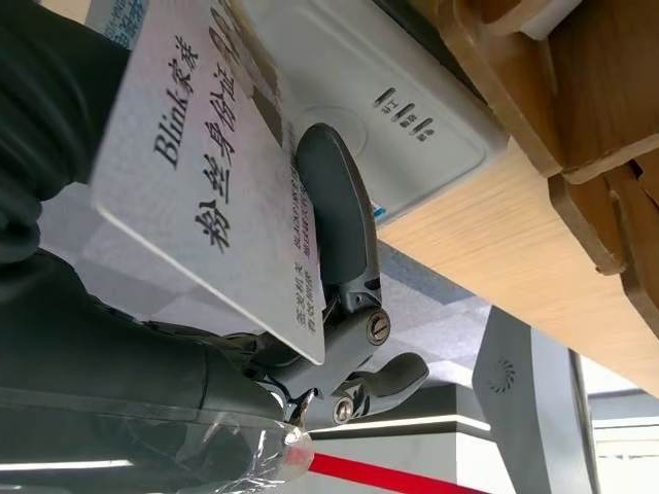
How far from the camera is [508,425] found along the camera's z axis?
42.31 inches

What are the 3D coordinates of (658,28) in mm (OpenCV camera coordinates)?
(54, -36, 71)

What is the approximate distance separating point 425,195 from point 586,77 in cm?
8.1

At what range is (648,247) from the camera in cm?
9.3

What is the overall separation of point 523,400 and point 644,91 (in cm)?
115.6

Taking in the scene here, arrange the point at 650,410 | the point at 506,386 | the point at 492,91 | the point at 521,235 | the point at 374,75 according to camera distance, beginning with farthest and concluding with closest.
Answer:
the point at 650,410, the point at 506,386, the point at 521,235, the point at 374,75, the point at 492,91

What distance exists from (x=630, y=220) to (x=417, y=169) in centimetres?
6.9

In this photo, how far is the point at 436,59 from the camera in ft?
0.40

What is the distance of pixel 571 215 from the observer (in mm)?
76

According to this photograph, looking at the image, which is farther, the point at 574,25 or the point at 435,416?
the point at 435,416

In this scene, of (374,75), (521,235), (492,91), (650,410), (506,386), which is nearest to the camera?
(492,91)

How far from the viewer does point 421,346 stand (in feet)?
7.76

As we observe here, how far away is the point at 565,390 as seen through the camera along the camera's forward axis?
1.15 m

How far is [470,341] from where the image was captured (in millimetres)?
2230

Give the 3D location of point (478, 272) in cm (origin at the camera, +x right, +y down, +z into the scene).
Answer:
(8.6, 1.5, 25.2)

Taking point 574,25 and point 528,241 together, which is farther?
point 528,241

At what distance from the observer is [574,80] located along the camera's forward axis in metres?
0.08

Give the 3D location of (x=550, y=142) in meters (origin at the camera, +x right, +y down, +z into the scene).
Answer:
(0.037, -0.018, 0.074)

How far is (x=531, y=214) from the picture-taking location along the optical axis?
204 millimetres

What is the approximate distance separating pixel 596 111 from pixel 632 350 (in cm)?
33.2

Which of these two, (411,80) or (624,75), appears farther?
(411,80)

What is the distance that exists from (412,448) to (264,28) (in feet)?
10.45
